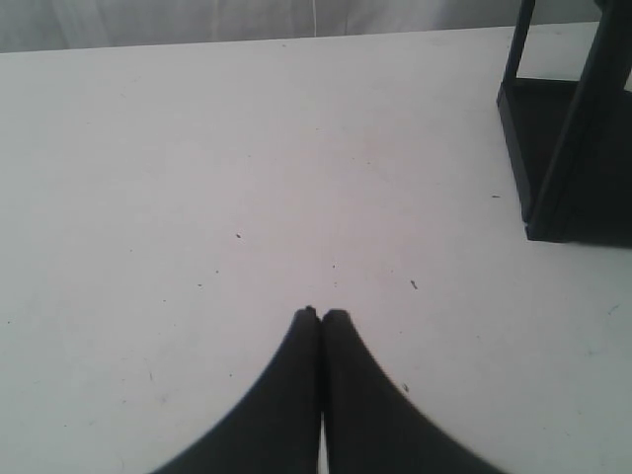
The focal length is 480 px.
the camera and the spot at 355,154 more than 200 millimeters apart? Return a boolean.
True
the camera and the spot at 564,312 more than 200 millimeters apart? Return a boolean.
True
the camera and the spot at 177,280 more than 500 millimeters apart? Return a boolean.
False
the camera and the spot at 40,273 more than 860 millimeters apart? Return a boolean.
False
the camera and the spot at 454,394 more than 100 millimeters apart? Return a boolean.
True
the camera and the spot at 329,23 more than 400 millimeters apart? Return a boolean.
True
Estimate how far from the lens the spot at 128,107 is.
574 millimeters
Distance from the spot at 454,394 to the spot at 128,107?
477 millimeters
